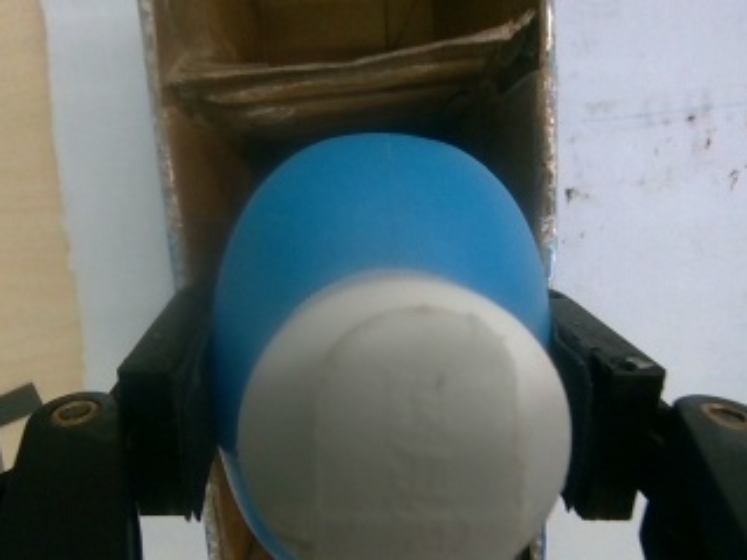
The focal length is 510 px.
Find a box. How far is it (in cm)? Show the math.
Position in the image: (283, 75)
Edge pixels: (159, 141), (550, 109)
Apparent size = √((550 - 159)² + (141 - 109)²) = 392 px
True size ≈ 10.3 cm
Distance = focal length · true size / apparent size = 510 · 10.3 / 392 = 13.4 cm
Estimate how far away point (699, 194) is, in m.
0.287
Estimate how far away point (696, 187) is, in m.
0.286
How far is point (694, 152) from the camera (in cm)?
28.4
